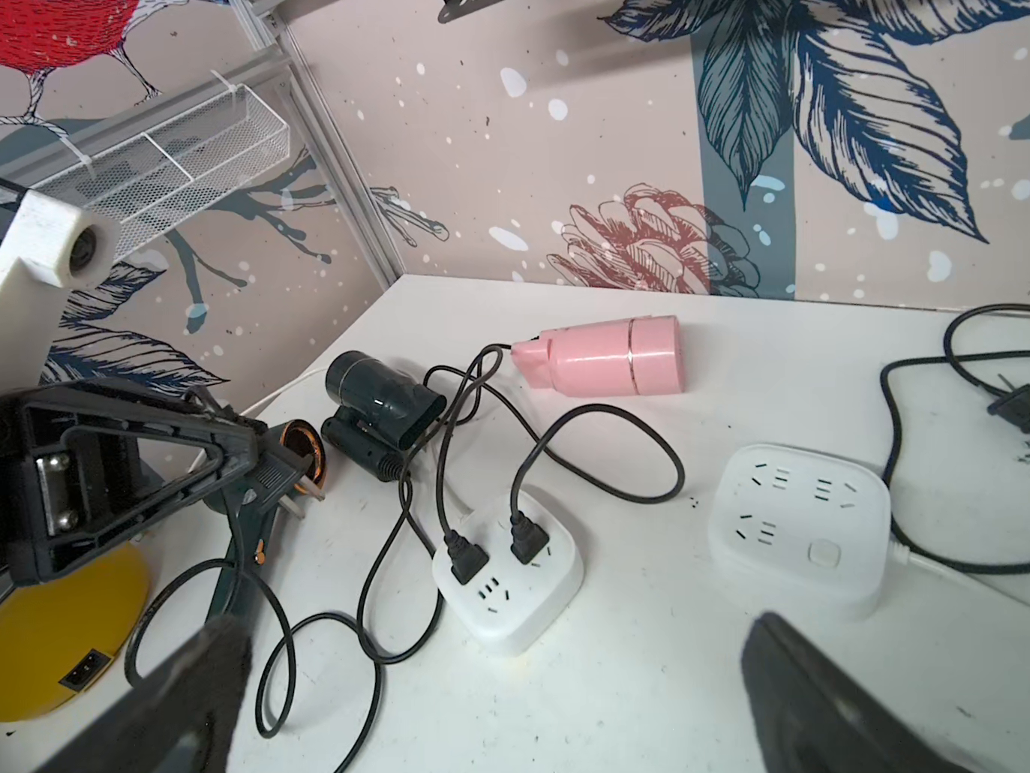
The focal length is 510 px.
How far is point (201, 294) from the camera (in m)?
0.70
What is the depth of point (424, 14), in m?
0.59
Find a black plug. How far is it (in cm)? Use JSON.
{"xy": [527, 533], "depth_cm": 36.4}
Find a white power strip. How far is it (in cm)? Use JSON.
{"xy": [517, 596], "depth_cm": 35.7}
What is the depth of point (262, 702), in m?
0.40
